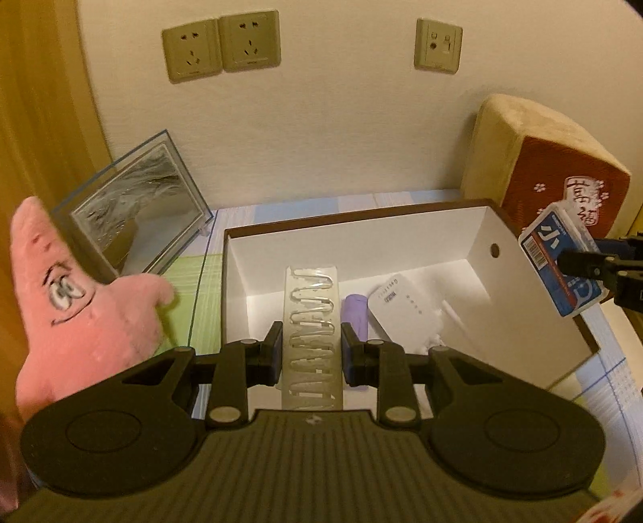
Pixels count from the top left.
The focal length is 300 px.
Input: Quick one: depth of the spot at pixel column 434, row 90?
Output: Roughly 42.7 cm from the viewpoint.
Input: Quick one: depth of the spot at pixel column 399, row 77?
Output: Roughly 40.8 cm from the viewpoint.
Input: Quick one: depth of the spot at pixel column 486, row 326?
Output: Roughly 34.7 cm from the viewpoint.
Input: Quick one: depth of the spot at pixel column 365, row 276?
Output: Roughly 40.5 cm from the viewpoint.
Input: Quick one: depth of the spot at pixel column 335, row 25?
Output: Roughly 34.2 cm from the viewpoint.
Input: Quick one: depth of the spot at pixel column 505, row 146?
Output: Roughly 32.2 cm from the viewpoint.
